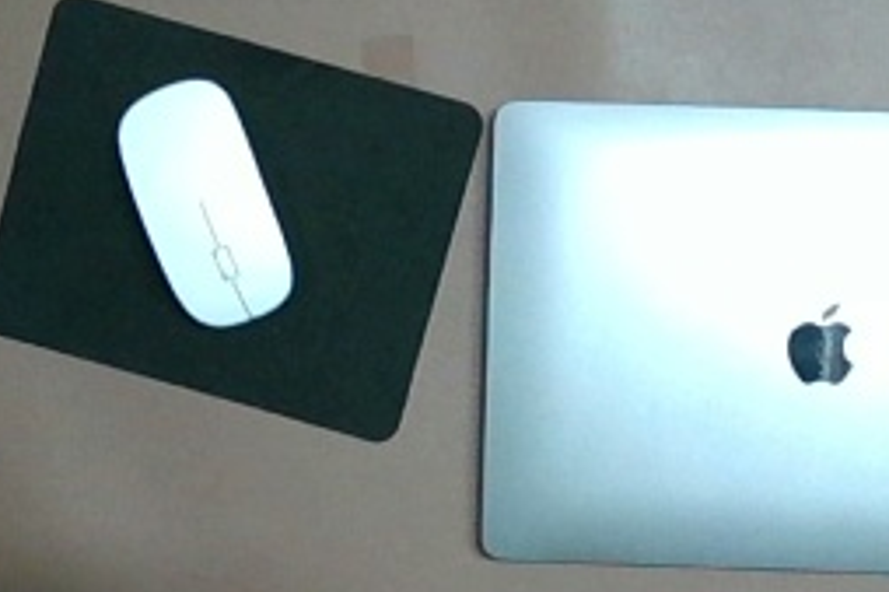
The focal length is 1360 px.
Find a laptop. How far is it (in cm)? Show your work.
Pixel: (820, 341)
Edge pixels: (813, 567), (827, 112)
Size in pixels = √((827 - 813)² + (567 - 112)²) = 455 px
Real size ≈ 20.9 cm
Depth = focal length · real size / size in pixels = 1360 · 20.9 / 455 = 62.5 cm
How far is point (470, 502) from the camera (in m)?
0.640
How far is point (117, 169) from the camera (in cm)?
63.1
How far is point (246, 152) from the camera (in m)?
0.615
